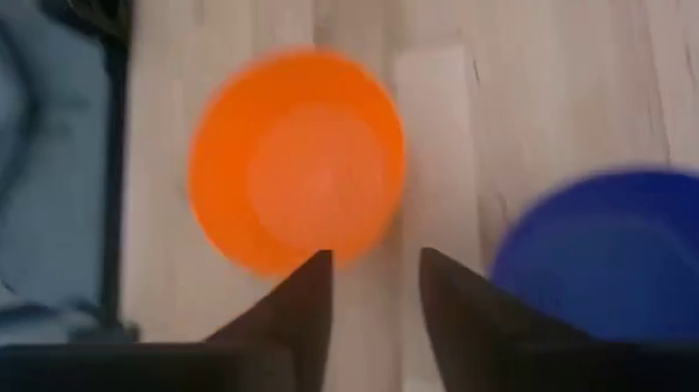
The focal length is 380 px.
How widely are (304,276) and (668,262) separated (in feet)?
0.604

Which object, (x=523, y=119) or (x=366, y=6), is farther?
(x=366, y=6)

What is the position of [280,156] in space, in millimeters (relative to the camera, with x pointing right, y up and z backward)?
(-42, 24, -231)

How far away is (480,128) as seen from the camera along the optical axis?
209mm

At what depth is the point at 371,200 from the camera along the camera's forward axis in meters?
0.216

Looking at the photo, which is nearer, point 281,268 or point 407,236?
point 281,268

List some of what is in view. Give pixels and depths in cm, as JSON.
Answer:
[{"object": "blue bowl", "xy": [620, 250], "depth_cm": 18.2}]

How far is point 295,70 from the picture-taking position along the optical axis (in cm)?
20.1

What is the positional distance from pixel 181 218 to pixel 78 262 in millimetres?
90

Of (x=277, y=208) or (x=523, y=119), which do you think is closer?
(x=523, y=119)

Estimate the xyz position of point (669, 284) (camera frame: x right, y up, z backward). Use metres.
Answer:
(0.148, -0.041, -0.176)

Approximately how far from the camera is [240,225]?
0.706 feet

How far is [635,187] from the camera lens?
0.580 feet

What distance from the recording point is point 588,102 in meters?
0.197

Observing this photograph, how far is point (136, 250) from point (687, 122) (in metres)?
0.325

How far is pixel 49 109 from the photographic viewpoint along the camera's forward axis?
288mm

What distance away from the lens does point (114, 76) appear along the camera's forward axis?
27.6 centimetres

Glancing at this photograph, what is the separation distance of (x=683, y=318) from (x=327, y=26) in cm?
24.1
